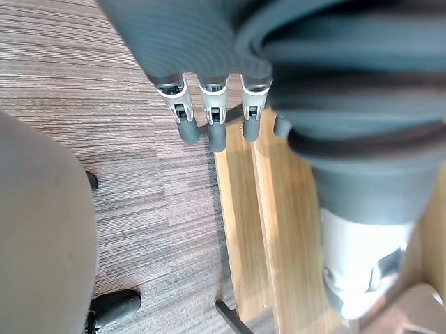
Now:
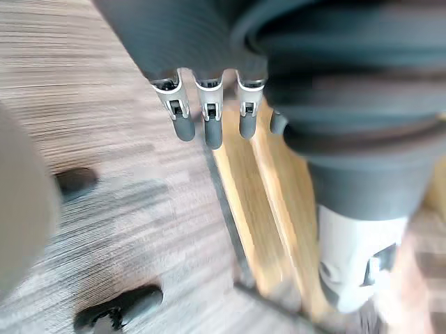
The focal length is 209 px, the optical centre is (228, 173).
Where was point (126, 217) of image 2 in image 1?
[117, 221]
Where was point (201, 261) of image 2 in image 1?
[186, 274]
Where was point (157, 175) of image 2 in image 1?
[154, 182]
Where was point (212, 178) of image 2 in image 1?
[212, 191]
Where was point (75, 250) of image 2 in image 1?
hidden
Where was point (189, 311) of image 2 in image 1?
[167, 323]
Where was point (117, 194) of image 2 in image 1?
[111, 197]
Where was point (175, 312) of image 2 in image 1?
[152, 322]
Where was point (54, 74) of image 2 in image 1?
[64, 65]
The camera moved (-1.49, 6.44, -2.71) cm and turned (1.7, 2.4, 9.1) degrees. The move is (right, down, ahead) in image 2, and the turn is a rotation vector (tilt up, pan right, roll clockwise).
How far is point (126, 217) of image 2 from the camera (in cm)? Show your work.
Same point in image 1: (117, 221)
Lens distortion: small
With the camera's turn undone = (117, 221) rotated by (-1.7, -2.4, -9.1) degrees = (114, 247)
Disparity in y = 247 - 217 = 30 px
Pixels from centre = 247 - 173 = 74 px
Depth = (focal length * move down - pixels from centre * move ahead) / disparity = (209 * 6.44 - 74 * (-2.71)) / 30 = (1345.96 - (-200.54)) / 30 = 1546.5 / 30 = 51.5 cm
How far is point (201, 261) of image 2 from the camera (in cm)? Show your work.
Same point in image 1: (186, 274)
Lens distortion: small
With the camera's turn undone = (186, 274) rotated by (-1.7, -2.4, -9.1) degrees = (194, 289)
Disparity in y = 289 - 261 = 28 px
Pixels from centre = 289 - 173 = 116 px
Depth = (focal length * move down - pixels from centre * move ahead) / disparity = (209 * 6.44 - 116 * (-2.71)) / 28 = (1345.96 - (-314.36)) / 28 = 1660.32 / 28 = 59.3 cm
